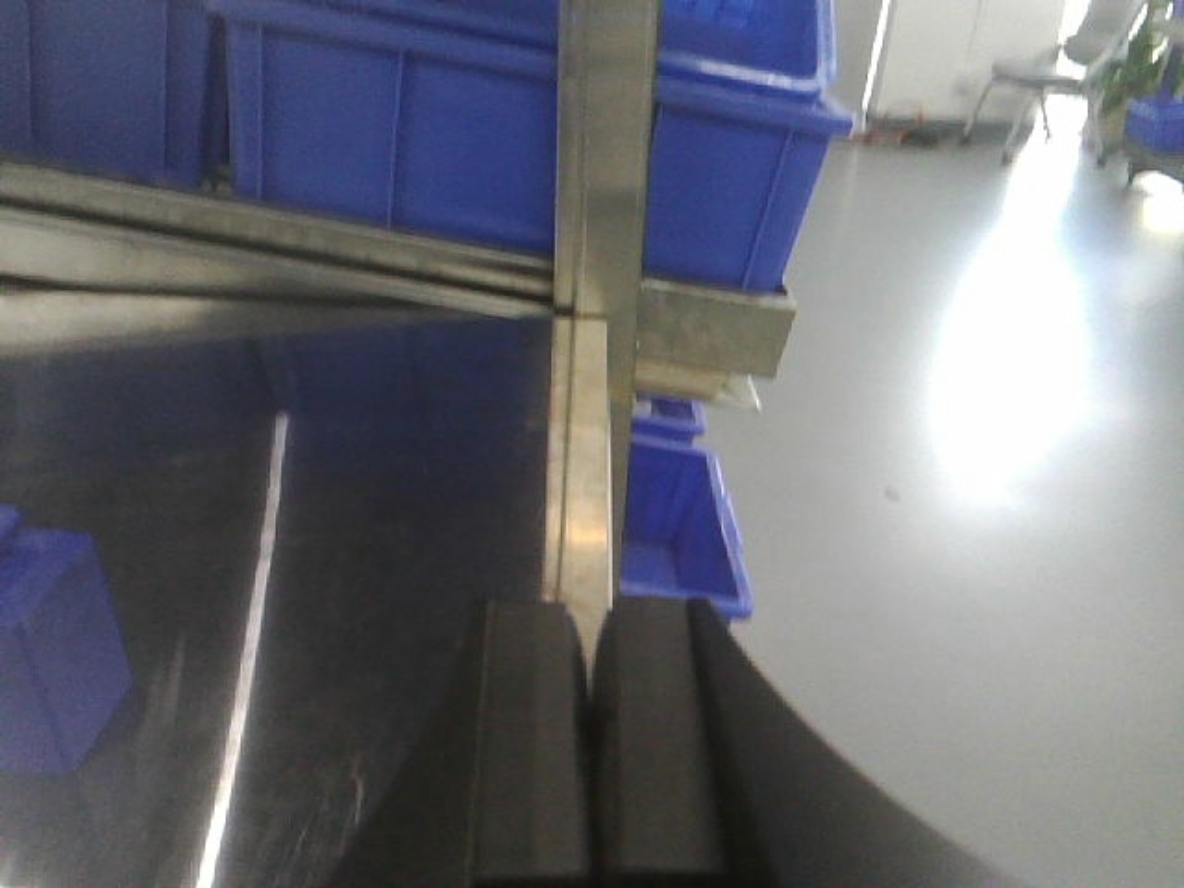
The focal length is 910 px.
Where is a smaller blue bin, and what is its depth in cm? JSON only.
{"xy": [63, 661], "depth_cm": 30.5}
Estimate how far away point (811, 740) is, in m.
0.086
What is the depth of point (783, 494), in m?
1.954
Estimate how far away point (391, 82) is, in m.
0.685
